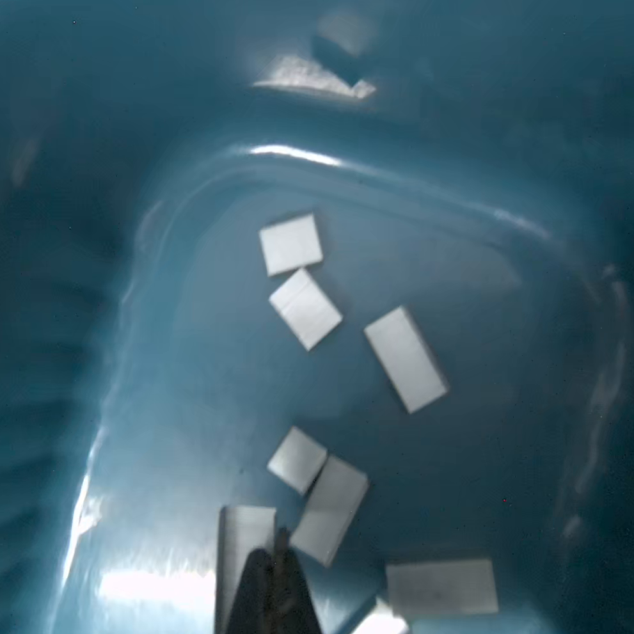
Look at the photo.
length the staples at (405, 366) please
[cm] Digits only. 2.6
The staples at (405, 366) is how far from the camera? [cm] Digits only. 12.1
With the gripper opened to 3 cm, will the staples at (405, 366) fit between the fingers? Yes
